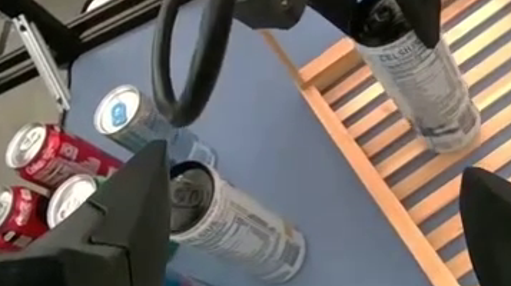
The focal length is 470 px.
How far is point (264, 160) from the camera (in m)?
0.503
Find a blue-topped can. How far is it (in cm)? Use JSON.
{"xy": [130, 122], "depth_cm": 42.2}
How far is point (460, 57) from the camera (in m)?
0.465
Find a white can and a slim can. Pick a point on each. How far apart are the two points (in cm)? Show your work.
White can: at (414, 69), depth ≈ 31.7 cm
Slim can: at (222, 223), depth ≈ 32.2 cm
Difference across the image ≈ 17.0 cm
Depth difference = 32.2 - 31.7 = 0.5 cm
Distance = sqrt(difference across the image^2 + depth difference^2) = sqrt(17.0^2 + 0.5^2) = 17.0 cm
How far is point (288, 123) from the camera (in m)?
0.516
